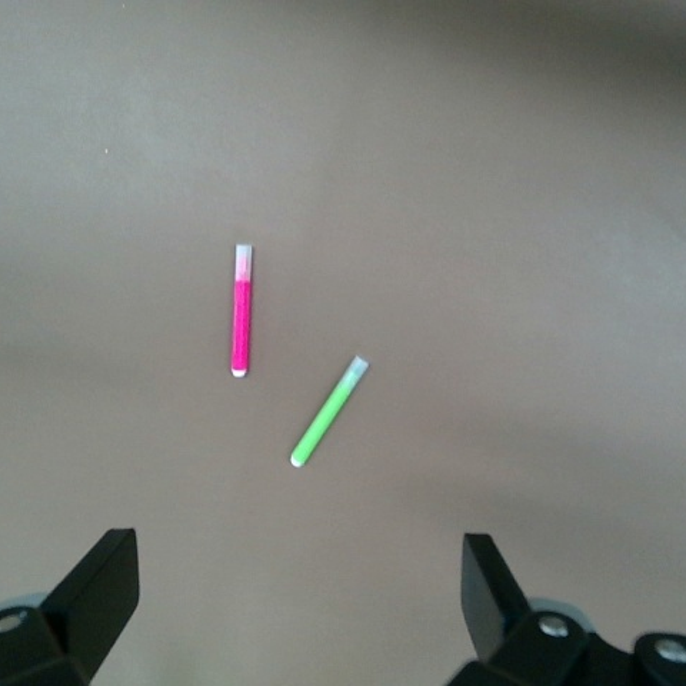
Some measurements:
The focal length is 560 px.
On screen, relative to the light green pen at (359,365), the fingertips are lower.
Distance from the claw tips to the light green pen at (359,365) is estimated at 401 millimetres.
